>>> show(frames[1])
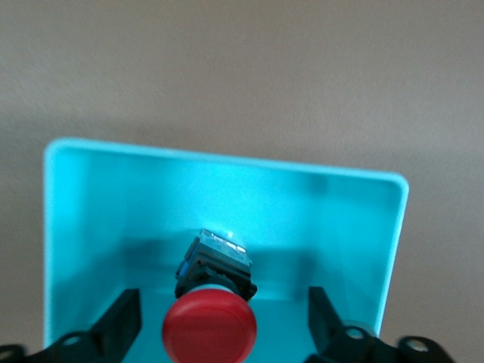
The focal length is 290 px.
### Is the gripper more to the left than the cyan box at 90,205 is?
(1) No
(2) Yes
1

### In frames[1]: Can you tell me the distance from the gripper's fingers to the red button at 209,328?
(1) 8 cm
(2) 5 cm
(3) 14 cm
2

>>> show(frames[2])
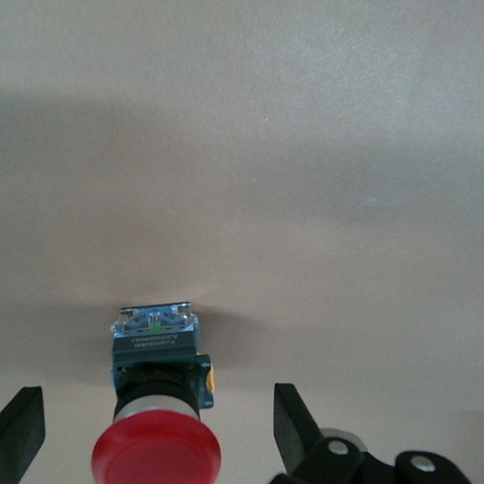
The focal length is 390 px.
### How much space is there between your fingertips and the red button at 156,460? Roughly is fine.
5 cm

